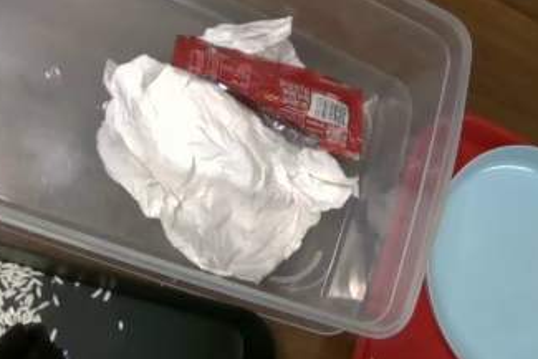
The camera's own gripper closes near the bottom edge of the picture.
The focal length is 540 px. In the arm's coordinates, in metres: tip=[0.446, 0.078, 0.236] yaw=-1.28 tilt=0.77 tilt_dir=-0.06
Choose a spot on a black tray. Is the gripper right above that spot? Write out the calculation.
Black tray: pixel (192, 341)
Where the gripper would land: (185, 316)
Gap right in the picture ~ 0.005 m
Gap up in the picture ~ -0.014 m
Picture right, in the arm's axes = (cos(yaw), sin(yaw)) = (cos(-1.28), sin(-1.28)) = (0.287, -0.958)
Picture up, in the arm's axes = (-sin(yaw), cos(yaw)) = (0.958, 0.287)
Move = gap right * picture right + gap up * picture up = 0.005 * (0.287, -0.958) + (-0.014) * (0.958, 0.287) = (-0.012, -0.009) m
New position = tip + move = (0.446, 0.078) + (-0.012, -0.009) = (0.434, 0.069) m
Length of the move = sqrt((-0.012)**2 + (-0.009)**2) = 0.015 m
Lined up (within 0.02 m)? 0.015 < 0.02, so yes
